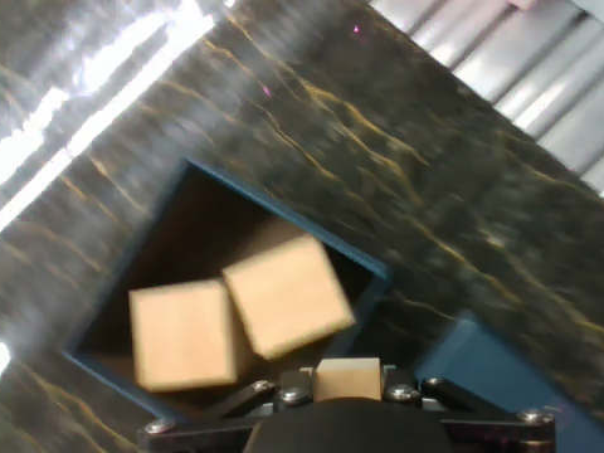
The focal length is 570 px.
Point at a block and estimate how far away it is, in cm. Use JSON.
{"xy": [287, 295], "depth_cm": 30.3}
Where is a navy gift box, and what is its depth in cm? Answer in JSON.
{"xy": [212, 212], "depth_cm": 36.2}
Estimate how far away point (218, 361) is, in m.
0.307
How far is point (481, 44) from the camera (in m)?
0.377
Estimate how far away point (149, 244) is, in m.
0.360
